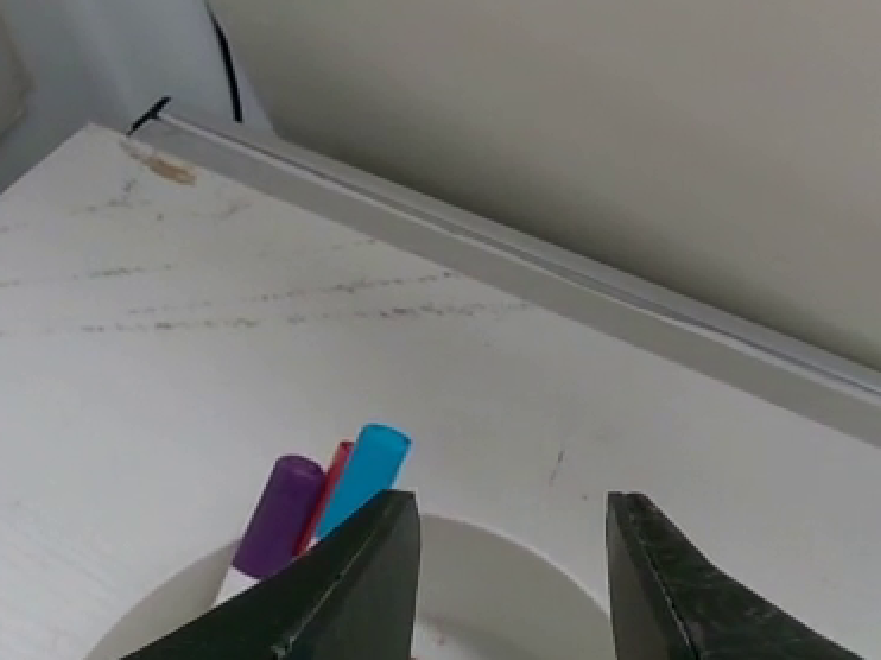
The remaining forward travel before the fingers are even with the metal rail near 730,328 is 20.0cm.
I need to move sideways to line up with the metal rail near 730,328, and the move is 8.7cm to the right.
From the viewpoint of this photo, the white divided cup near 540,618 is 24.3cm away.
The sideways correction needed to align the end effector with the white divided cup near 540,618 is 0.4cm to the right.
